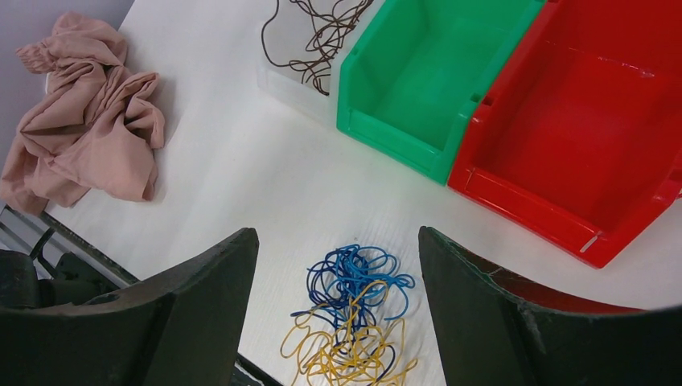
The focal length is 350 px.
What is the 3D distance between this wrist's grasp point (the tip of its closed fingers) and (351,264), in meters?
0.162

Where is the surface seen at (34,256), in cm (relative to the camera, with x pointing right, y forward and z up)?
(-43.8, 49.6, -9.0)

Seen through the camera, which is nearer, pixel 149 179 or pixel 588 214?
pixel 588 214

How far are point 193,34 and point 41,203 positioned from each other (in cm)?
34.2

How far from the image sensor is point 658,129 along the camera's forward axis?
0.249 metres

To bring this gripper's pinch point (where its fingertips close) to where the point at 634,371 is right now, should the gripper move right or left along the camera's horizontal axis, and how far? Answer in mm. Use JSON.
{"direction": "right", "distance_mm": 40}

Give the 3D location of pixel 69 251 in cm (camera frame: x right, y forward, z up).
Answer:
(-38.0, 48.5, -8.0)

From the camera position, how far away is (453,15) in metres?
0.356

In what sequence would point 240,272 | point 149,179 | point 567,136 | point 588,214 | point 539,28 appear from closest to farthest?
point 240,272 → point 539,28 → point 588,214 → point 567,136 → point 149,179

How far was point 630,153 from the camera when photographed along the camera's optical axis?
265mm

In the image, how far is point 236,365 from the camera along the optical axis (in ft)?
1.131

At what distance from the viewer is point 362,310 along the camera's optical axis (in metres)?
0.302

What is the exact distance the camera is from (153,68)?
53.2 centimetres

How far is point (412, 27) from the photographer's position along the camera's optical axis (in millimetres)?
339

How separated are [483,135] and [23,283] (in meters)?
0.439

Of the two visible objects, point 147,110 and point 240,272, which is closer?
point 240,272

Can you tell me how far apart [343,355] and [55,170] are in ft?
1.549

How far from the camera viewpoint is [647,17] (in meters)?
0.244

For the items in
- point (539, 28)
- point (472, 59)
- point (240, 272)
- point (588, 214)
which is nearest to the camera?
point (240, 272)

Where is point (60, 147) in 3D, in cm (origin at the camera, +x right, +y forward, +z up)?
(-39.3, 48.6, 6.6)

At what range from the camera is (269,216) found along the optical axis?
37.9 centimetres

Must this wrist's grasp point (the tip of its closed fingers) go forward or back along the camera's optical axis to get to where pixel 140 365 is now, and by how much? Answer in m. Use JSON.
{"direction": "back", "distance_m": 0.086}

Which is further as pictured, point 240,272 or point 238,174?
point 238,174

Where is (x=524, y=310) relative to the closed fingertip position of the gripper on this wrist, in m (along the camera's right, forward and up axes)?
(0.036, -0.085, -0.005)

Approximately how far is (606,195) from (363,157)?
207 mm

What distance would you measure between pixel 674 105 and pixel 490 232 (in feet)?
0.511

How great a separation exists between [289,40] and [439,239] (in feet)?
1.287
